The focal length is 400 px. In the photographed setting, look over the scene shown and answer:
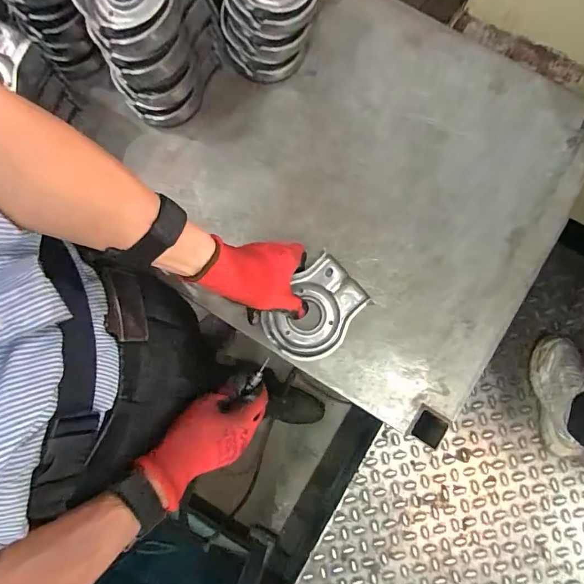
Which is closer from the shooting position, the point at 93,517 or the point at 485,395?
the point at 93,517

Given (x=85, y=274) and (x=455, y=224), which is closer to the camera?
(x=85, y=274)

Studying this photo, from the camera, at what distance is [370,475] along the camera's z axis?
0.86m

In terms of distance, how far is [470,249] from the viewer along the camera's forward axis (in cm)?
49.5

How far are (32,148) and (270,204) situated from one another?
302 mm

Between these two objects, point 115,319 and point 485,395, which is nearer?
point 115,319

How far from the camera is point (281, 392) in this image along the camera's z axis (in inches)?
46.58

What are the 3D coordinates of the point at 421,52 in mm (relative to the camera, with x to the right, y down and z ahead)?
(177, -323, 551)

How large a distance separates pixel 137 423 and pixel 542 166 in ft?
1.86

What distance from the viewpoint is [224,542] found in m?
1.02

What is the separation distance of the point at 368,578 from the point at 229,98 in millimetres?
946

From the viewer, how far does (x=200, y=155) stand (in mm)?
544

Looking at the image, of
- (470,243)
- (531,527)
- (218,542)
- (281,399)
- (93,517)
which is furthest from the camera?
(281,399)

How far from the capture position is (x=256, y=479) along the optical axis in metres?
1.13

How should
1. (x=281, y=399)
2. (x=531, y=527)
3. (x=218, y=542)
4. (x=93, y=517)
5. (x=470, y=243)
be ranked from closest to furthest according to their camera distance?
(x=93, y=517) → (x=470, y=243) → (x=531, y=527) → (x=218, y=542) → (x=281, y=399)

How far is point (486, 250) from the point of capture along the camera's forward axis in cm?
49.3

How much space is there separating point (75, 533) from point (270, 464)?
2.937 ft

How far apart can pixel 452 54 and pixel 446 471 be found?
0.80m

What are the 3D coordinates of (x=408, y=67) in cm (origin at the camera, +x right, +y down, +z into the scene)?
(15.8, -30.0, 54.6)

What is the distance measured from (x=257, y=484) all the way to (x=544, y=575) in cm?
71.2

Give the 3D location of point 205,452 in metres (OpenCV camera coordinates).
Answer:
(-0.086, 0.163, 0.399)

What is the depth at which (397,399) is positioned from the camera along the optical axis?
18.41 inches

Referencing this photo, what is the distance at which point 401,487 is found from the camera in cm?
85.6
